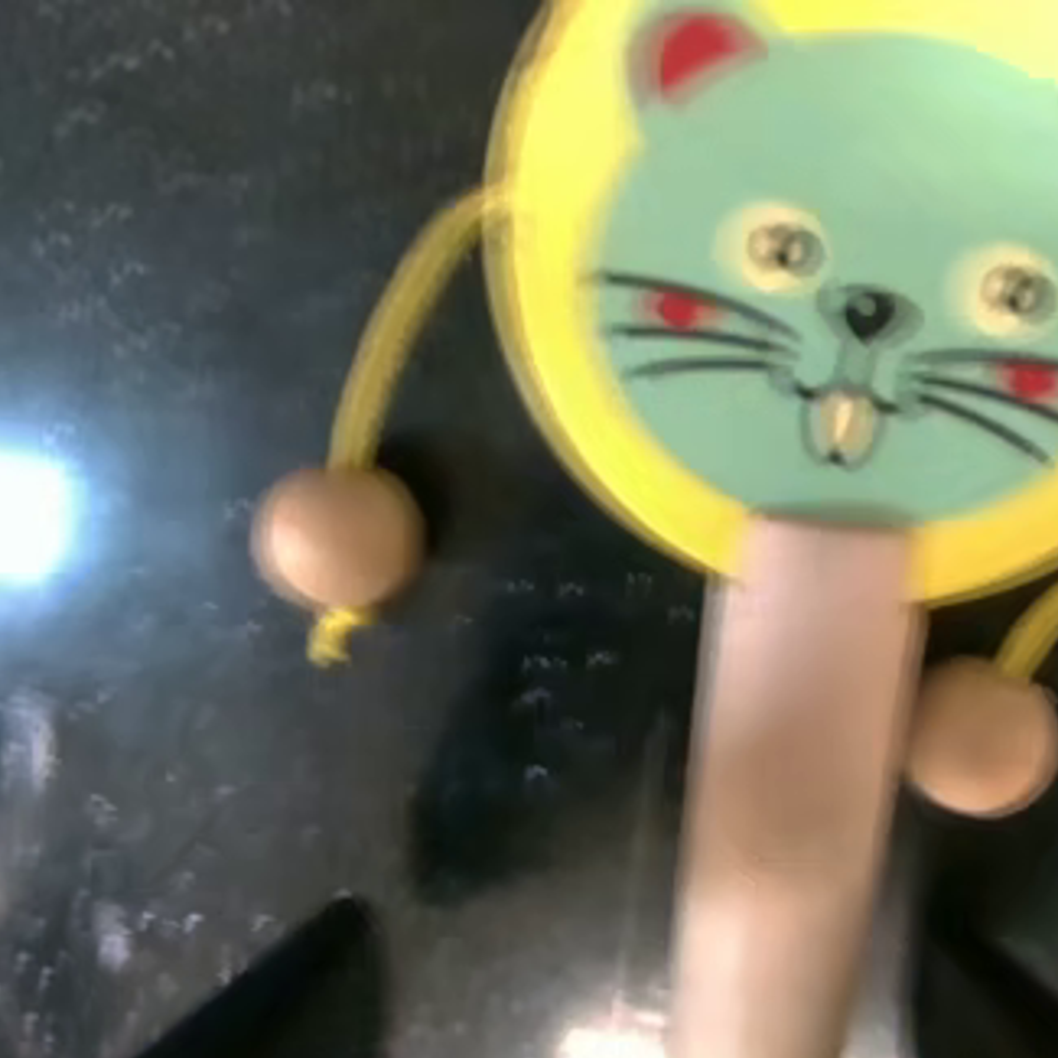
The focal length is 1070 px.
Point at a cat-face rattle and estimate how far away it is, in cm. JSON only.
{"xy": [835, 281], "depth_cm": 7.0}
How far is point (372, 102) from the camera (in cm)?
8.4
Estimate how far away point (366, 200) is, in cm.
8.6
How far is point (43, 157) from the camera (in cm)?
8.9
